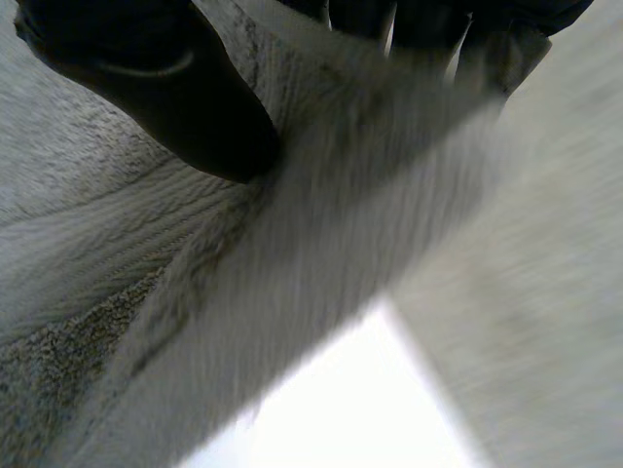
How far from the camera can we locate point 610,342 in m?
0.472

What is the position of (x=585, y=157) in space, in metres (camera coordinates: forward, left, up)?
(0.471, -0.344, 0.091)

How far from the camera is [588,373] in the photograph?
0.488 meters

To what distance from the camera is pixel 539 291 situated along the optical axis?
511 mm

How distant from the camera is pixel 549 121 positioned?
0.489m

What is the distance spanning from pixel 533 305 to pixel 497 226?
0.116m

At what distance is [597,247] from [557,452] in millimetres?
285

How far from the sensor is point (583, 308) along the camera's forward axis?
48.5 centimetres

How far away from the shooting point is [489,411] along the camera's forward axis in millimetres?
559

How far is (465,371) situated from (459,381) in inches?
0.74

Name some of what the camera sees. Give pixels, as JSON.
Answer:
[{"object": "towel", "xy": [292, 245]}]

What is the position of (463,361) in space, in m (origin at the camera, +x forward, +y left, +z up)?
(0.573, -0.234, -0.196)

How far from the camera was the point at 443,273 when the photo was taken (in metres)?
0.580

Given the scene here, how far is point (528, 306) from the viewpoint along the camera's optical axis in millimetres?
520

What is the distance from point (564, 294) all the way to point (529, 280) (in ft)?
0.142
